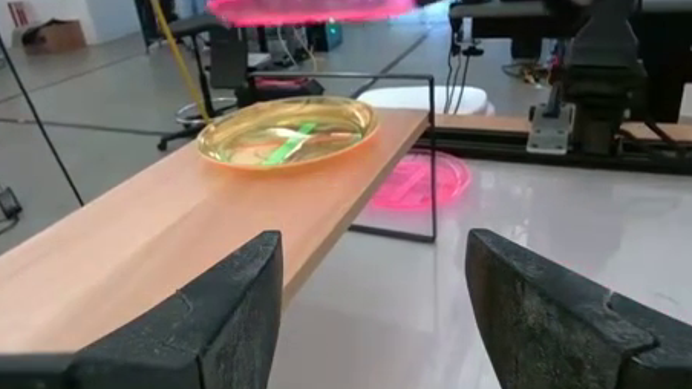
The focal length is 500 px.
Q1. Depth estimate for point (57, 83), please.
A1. From the viewpoint of this photo, point (57, 83) is 4693mm away.

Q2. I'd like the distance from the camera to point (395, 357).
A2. Seen from the camera, point (395, 357) lies at a depth of 406mm.

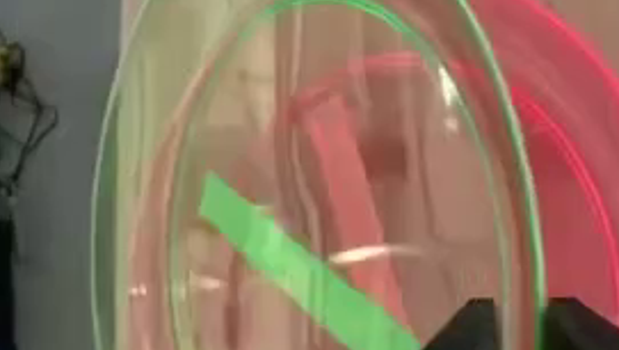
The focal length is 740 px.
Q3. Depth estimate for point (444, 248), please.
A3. From the viewpoint of this photo, point (444, 248) is 151mm away.

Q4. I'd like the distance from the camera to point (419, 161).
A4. Seen from the camera, point (419, 161) lies at a depth of 159mm.

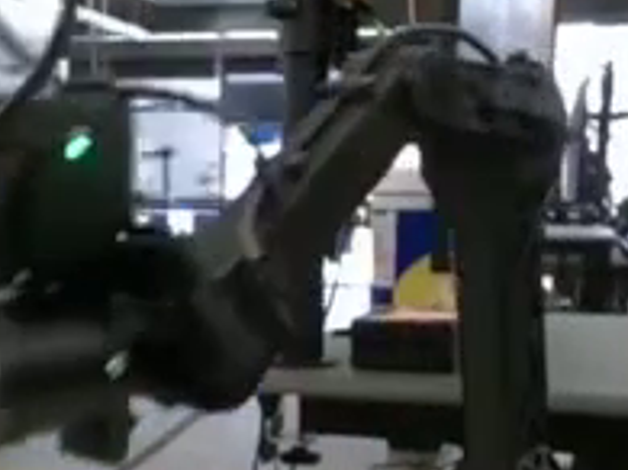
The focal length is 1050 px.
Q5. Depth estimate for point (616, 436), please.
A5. From the viewpoint of this photo, point (616, 436) is 971mm away.

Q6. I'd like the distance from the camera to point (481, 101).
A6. Seen from the camera, point (481, 101) lies at a depth of 545mm.

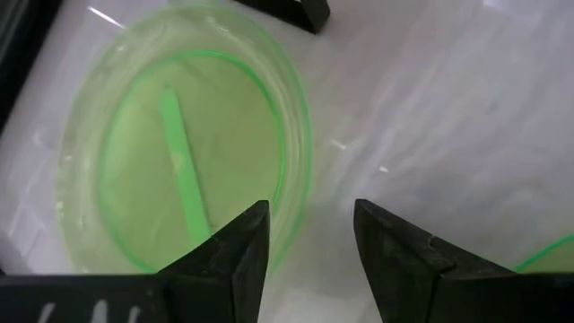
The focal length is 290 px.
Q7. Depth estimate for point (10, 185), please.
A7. From the viewpoint of this photo, point (10, 185) is 223mm away.

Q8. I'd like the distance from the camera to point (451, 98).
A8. Seen from the camera, point (451, 98) lies at a depth of 115mm.

